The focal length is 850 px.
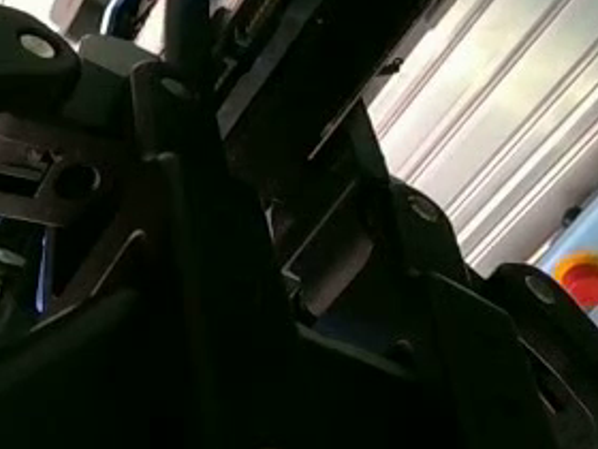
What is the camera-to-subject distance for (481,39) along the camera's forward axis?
0.54 metres

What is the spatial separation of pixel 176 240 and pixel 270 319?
13 mm

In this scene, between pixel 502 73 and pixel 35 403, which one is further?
pixel 502 73

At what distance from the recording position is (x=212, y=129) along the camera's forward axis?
11.1 cm

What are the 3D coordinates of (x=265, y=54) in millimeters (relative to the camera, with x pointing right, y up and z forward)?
(-5, 27, 134)

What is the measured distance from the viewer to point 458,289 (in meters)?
0.11

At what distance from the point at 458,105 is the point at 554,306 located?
1.494 feet

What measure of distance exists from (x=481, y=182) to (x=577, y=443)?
1.657ft

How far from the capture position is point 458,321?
0.10 meters

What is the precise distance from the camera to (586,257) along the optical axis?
599mm

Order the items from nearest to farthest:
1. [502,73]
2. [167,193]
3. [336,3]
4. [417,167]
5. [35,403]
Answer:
1. [35,403]
2. [167,193]
3. [336,3]
4. [502,73]
5. [417,167]

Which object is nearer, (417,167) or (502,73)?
(502,73)

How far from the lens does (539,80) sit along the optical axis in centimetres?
55.7

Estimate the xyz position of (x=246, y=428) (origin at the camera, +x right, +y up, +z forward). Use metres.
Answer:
(-0.005, -0.017, 0.072)

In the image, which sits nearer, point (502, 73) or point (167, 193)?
point (167, 193)

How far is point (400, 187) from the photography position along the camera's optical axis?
0.13 m

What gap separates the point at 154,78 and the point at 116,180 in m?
0.01

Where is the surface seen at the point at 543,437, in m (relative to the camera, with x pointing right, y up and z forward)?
(0.024, -0.021, 0.092)

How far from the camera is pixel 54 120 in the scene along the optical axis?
10.4cm

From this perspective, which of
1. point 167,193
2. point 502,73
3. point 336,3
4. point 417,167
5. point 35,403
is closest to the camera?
point 35,403

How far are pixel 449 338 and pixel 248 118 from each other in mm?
55

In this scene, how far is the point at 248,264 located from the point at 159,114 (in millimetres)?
27

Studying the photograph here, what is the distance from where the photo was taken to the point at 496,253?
646mm
